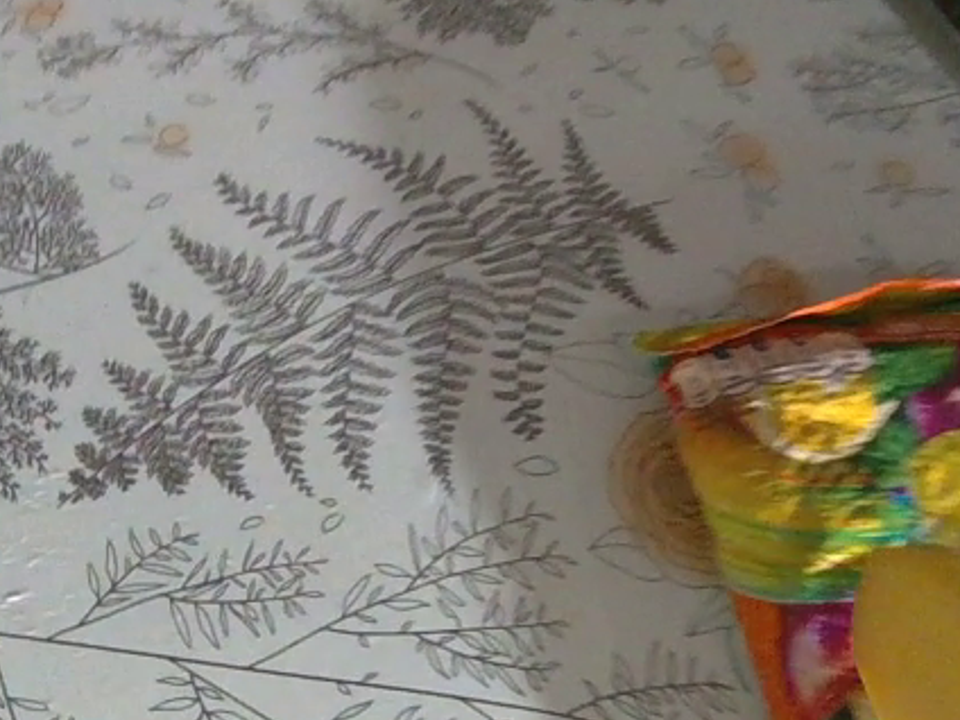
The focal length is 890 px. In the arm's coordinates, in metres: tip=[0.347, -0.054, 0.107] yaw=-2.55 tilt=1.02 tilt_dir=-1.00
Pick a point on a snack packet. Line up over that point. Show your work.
Snack packet: at (911, 447)
Where the gripper would land: (402, 712)
Offset right in the image: about 0.102 m
Offset up in the image: about 0.042 m
Image right, in the arm's axes = (cos(yaw), sin(yaw)) = (cos(-2.55), sin(-2.55)) = (-0.830, -0.558)
Image up, in the arm's axes = (-sin(yaw), cos(yaw)) = (0.558, -0.830)
Move = offset right * image right + offset up * image up = 0.102 * (-0.830, -0.558) + 0.042 * (0.558, -0.830) = (-0.061, -0.092) m
Goal = tip + move = (0.347, -0.054) + (-0.061, -0.092) = (0.286, -0.146) m
Distance to move = sqrt((-0.061)^2 + (-0.092)^2) = 0.110 m
Lined up before moving (within 0.02 m)? 0.110 >= 0.02, so no
